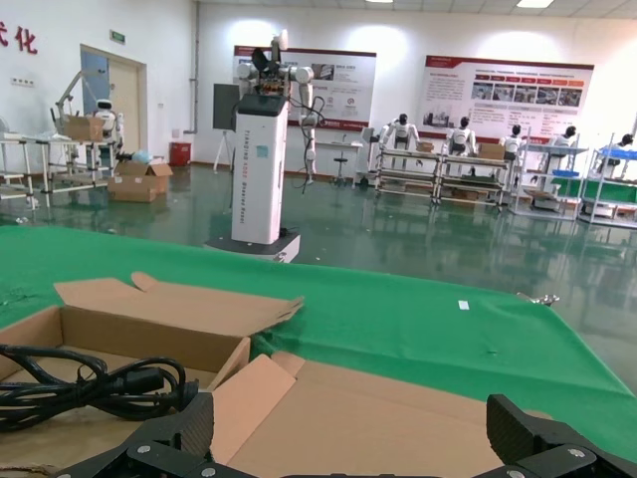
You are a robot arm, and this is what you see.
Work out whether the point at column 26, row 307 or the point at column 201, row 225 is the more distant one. The point at column 201, row 225
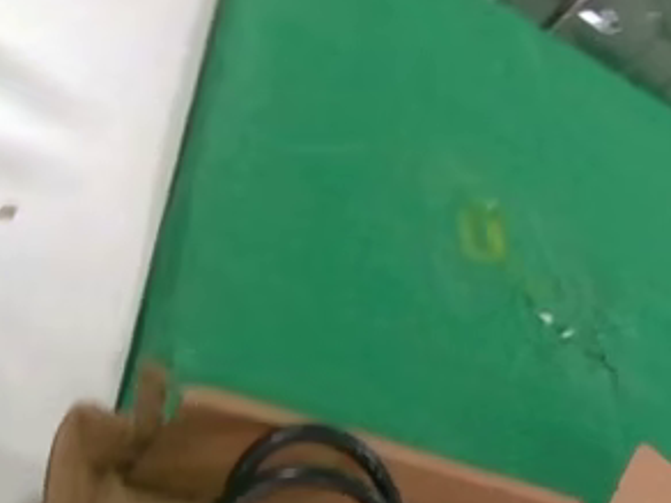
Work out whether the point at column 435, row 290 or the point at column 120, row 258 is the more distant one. The point at column 435, row 290
